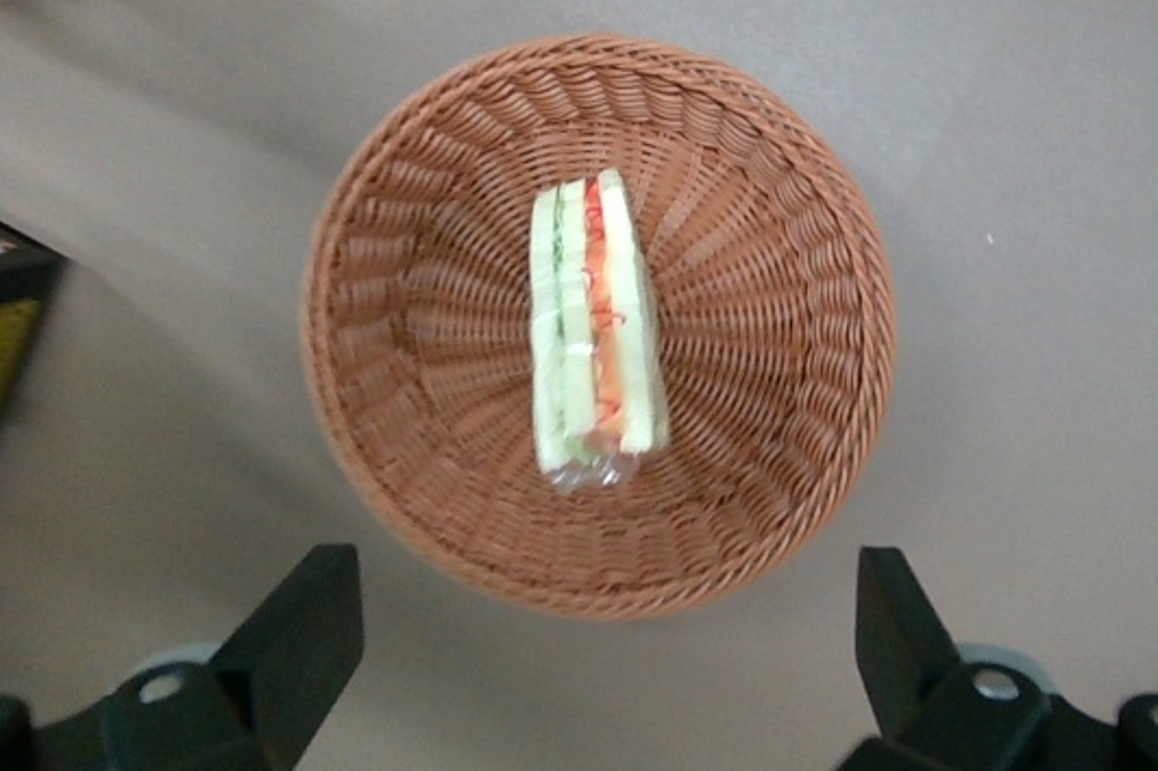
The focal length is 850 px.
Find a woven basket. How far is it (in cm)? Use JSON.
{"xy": [412, 408], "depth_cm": 46.2}
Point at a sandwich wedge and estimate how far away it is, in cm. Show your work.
Position in the image: (590, 329)
Endpoints: (530, 335), (656, 324)
Size in the image = √((656 − 530)² + (335 − 324)²) = 126 px
Real size ≈ 5.6 cm
Distance from the camera = focal length × real size ÷ size in the image = 850 × 5.6 ÷ 126 = 37.8 cm
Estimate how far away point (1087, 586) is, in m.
0.483
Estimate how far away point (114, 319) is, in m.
0.481
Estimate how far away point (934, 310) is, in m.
0.458
